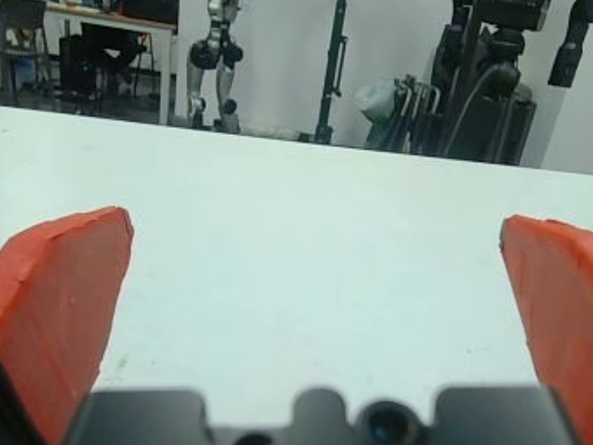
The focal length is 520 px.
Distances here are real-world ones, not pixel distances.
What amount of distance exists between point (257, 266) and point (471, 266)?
0.140 meters

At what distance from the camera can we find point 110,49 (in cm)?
318.6

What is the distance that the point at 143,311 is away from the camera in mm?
246

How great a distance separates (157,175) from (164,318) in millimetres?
205

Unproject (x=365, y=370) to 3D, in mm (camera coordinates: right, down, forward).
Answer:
(30, 64, 222)

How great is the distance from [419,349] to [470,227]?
183mm

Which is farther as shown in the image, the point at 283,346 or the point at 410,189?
the point at 410,189

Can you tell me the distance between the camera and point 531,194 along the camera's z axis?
495 millimetres

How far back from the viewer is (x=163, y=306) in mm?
251

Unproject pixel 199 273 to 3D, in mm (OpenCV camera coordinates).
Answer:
(-52, 28, 285)

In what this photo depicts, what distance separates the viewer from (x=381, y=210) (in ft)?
1.348

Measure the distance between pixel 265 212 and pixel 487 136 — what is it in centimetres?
114.6

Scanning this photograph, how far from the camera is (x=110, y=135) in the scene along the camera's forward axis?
0.510m

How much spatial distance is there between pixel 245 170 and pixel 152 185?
0.089m

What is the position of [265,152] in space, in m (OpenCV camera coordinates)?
(-0.029, -0.067, 0.518)

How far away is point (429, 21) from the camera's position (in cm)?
233.8

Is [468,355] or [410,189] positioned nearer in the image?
[468,355]

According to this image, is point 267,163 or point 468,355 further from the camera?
point 267,163

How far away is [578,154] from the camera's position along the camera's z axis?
2.135 metres

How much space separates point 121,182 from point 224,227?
10.6cm

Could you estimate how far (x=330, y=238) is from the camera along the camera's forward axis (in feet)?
1.145
